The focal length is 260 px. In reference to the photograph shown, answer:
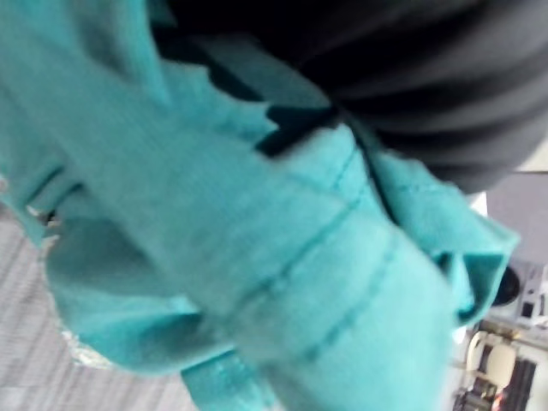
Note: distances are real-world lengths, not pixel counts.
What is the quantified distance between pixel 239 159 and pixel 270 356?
4.0cm

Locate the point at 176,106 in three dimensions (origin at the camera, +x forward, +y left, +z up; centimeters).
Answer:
(5.0, 2.0, 2.1)

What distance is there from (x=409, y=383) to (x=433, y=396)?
0.035 meters

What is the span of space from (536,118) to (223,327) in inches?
2.92

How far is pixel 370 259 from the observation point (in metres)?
0.052

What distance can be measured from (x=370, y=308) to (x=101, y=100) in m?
0.064

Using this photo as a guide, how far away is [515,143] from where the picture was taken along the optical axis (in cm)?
5.8

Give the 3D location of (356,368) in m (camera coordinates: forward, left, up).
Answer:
(0.047, -0.014, -0.028)

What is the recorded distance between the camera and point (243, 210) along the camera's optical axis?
0.049 m

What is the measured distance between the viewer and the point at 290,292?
0.049m

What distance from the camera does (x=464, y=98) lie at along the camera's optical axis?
51mm

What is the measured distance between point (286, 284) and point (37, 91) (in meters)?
0.060

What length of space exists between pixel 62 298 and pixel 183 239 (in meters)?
0.036

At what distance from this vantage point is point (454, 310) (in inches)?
2.45

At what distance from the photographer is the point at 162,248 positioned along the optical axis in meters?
0.054

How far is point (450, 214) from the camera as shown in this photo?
0.065 metres

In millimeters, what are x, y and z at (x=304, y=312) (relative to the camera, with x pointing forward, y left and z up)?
(49, -4, -19)

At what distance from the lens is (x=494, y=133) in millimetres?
55
